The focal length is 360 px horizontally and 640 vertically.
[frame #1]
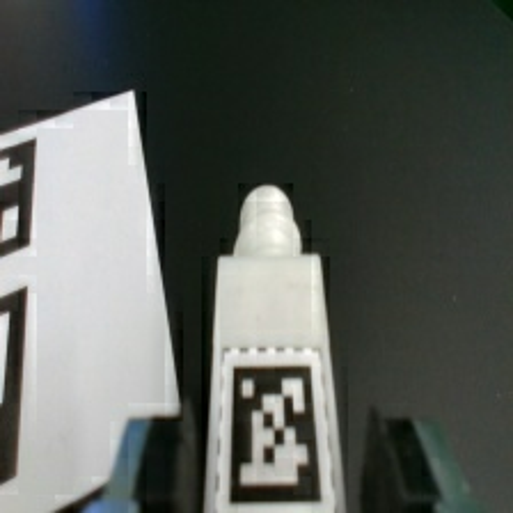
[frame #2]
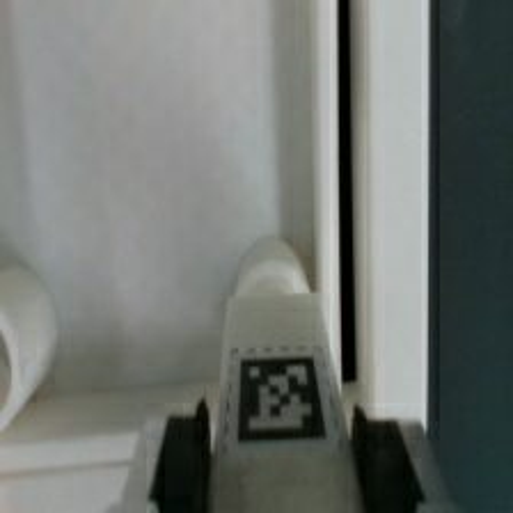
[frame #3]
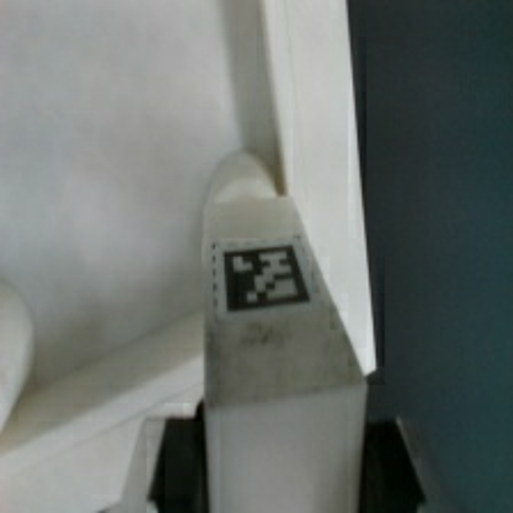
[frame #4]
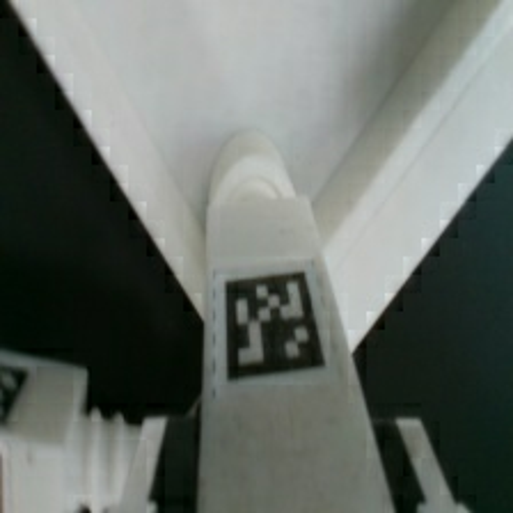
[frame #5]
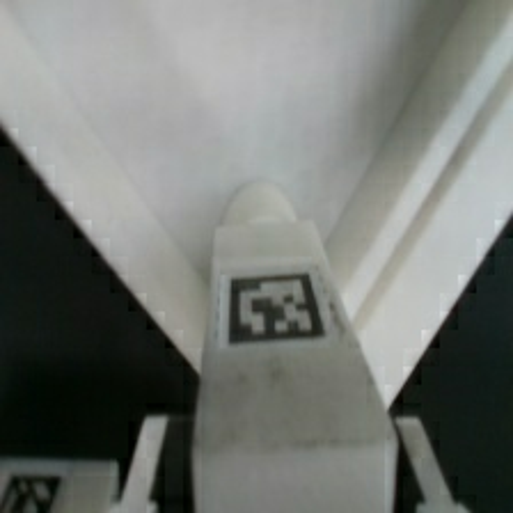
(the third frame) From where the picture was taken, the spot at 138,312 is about 16.9 centimetres away.
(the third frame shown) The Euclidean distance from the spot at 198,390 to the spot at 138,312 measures 3.9 centimetres.
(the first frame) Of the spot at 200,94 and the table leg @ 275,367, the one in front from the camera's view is the table leg @ 275,367.
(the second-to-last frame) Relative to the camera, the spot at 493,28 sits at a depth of 12.2 centimetres.
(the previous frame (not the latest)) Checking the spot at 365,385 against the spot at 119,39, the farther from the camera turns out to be the spot at 365,385.
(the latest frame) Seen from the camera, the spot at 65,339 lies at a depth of 14.6 centimetres.
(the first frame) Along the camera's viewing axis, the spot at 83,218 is 16.1 centimetres out.
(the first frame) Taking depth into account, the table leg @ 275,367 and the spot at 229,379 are 1.2 centimetres apart.
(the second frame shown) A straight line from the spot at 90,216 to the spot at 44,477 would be 6.3 centimetres long.
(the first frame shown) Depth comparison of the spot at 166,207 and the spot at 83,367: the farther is the spot at 166,207.
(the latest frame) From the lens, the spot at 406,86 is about 13.4 centimetres away.
